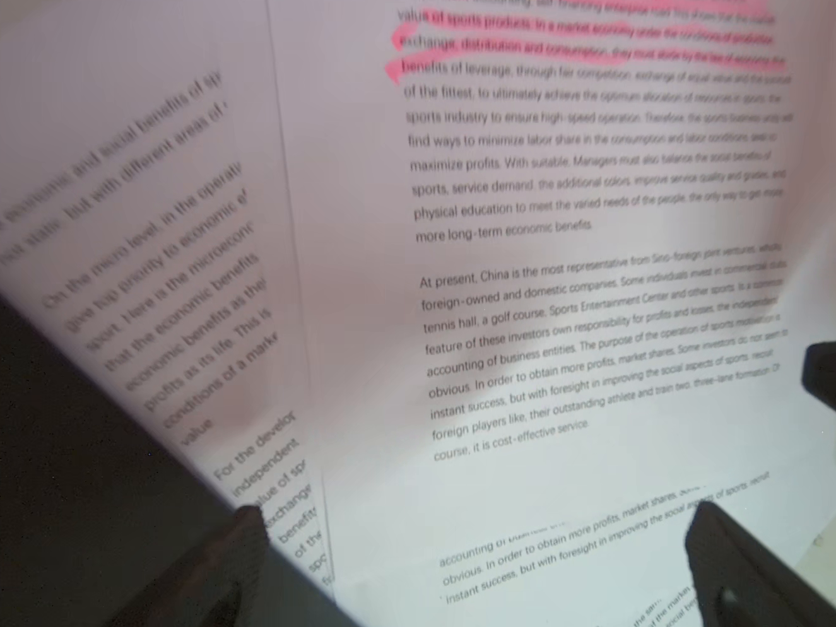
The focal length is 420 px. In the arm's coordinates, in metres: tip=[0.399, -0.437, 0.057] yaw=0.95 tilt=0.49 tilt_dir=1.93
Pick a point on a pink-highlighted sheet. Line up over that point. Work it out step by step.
Pink-highlighted sheet: at (581, 18)
Spot straight below the gripper: (426, 457)
Error right in the image ≈ 0.049 m
Error up in the image ≈ 0.129 m
Image right, in the arm's axes = (cos(yaw), sin(yaw)) = (cos(0.95), sin(0.95)) = (0.582, 0.813)
Image up, in the arm's axes = (-sin(yaw), cos(yaw)) = (-0.813, 0.582)
Move = error right · image right + error up · image up = 0.049 · (0.582, 0.813) + 0.129 · (-0.813, 0.582) = (-0.076, 0.115) m
New position = tip + move = (0.399, -0.437) + (-0.076, 0.115) = (0.323, -0.322) m
Distance to move = √((-0.076)² + 0.115²) = 0.138 m
Lined up before moving (within 0.02 m)? 0.138 ≥ 0.02, so no
